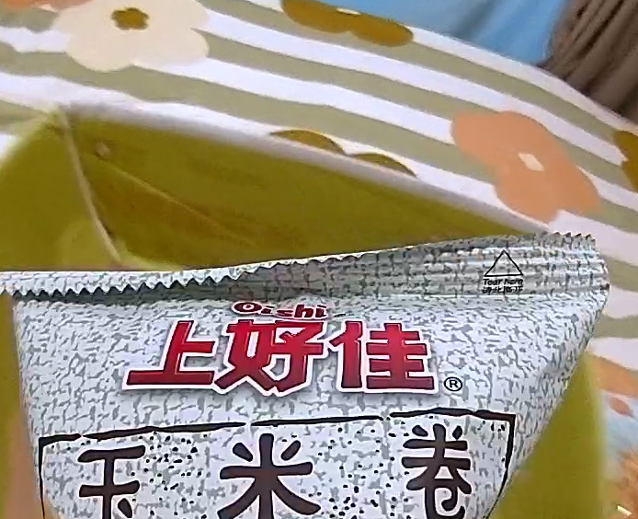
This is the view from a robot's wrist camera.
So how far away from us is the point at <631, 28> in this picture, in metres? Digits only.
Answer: 1.224
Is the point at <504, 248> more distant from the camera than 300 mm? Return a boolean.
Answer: false
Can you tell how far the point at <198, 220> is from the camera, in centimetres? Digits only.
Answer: 35.4
